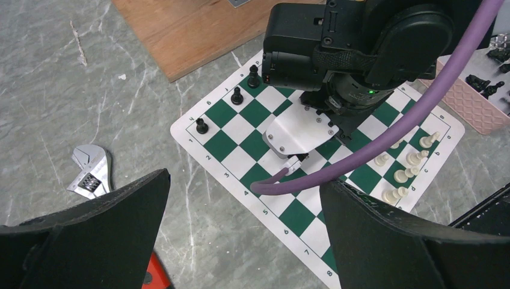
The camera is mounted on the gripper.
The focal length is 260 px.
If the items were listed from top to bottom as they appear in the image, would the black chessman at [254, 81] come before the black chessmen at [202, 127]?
yes
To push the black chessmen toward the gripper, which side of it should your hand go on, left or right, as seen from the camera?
left
